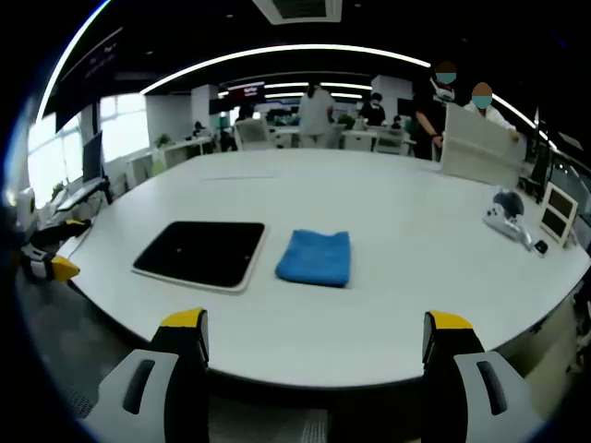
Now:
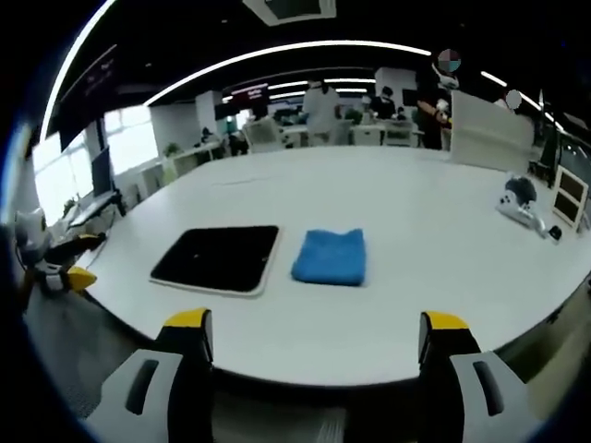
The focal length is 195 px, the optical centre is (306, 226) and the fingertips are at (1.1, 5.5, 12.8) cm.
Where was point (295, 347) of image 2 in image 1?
[280, 346]
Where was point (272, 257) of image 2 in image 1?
[257, 255]
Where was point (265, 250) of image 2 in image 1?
[250, 247]
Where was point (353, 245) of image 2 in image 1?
[339, 246]
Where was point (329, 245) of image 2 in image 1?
[315, 245]
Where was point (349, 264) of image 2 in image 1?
[335, 265]
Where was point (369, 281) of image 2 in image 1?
[355, 283]
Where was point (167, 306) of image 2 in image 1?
[151, 300]
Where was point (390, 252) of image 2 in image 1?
[376, 255]
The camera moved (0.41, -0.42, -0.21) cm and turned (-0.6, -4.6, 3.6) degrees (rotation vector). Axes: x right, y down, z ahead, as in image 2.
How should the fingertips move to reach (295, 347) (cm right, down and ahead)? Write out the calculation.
In image 1: (280, 346)
Lens distortion: too large to triangulate
Estimated depth ≈ 17.0 cm
Right of the camera ≈ -1.1 cm
Down from the camera ≈ 12.3 cm
From the fingertips = (right, down, depth) − fingertips = (-1.1, 12.3, 17.0) − (1.1, 5.5, 12.8) = (-2.2, 6.8, 4.2) cm
Between the fingers? no
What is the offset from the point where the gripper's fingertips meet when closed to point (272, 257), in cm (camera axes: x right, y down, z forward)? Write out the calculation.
In image 1: (257, 255)
Lens distortion: small
With the camera's turn undone = (257, 255) rotated by (0.6, 4.6, -3.6) degrees = (275, 255)
Disparity in x = 275 − 272 = 3 px, too small to triangulate
Estimated depth ≈ 28.7 cm
Right of the camera ≈ -5.0 cm
Down from the camera ≈ 4.8 cm
From the fingertips = (right, down, depth) − fingertips = (-5.0, 4.8, 28.7) − (1.1, 5.5, 12.8) = (-6.1, -0.7, 15.9) cm
Between the fingers? no
